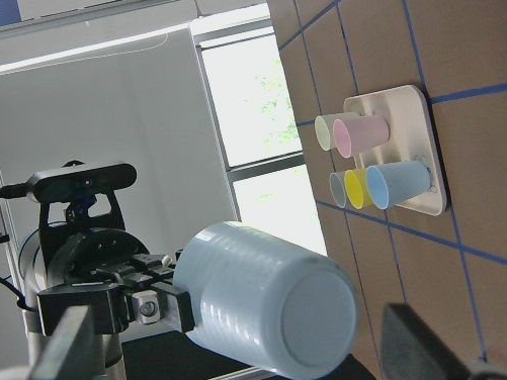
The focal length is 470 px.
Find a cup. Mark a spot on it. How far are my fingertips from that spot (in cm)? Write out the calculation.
Where the fingertips would meet: at (234, 318), depth ≈ 16.0 cm
Cup: at (396, 183), depth ≈ 77.5 cm
Ahead = object depth − fingertip depth = 77.5 − 16.0 = 61.5 cm
Right of the fingertips ≈ 30.9 cm
Down from the fingertips ≈ 0.8 cm
Distance = √(ahead² + right² + down²) = √(61.5² + 30.9² + 0.8²) = 68.8 cm
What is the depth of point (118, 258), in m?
0.371
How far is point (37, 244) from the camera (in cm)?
41.4
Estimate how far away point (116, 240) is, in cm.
37.8
